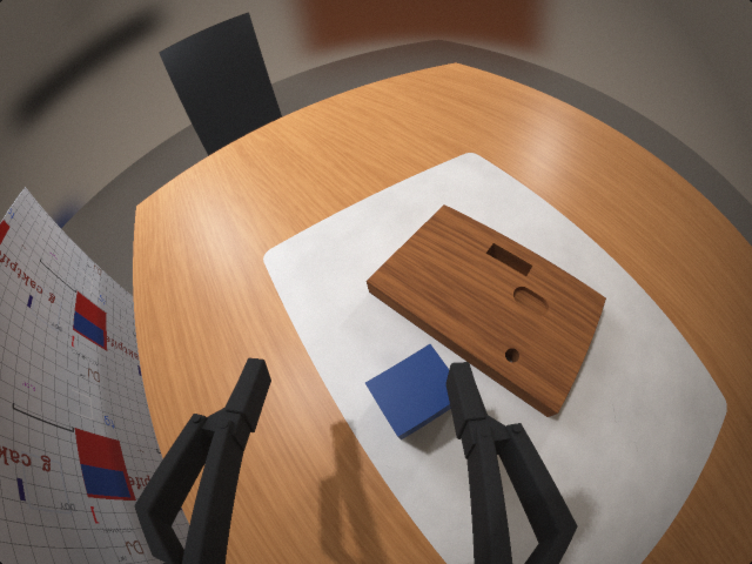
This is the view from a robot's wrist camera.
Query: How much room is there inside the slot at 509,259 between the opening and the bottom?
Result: About 1.8 centimetres
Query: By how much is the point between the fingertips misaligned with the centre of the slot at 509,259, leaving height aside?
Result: About 16.3 centimetres
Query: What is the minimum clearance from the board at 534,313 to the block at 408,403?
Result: About 2.2 centimetres
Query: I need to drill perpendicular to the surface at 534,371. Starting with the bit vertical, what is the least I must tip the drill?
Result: About 0 degrees
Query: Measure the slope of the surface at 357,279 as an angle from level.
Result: About 0 degrees
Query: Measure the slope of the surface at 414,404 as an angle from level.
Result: About 0 degrees
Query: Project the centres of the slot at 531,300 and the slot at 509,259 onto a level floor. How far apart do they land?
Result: About 4.4 centimetres
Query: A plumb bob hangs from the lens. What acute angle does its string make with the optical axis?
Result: About 34 degrees
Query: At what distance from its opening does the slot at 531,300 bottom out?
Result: About 0.5 centimetres
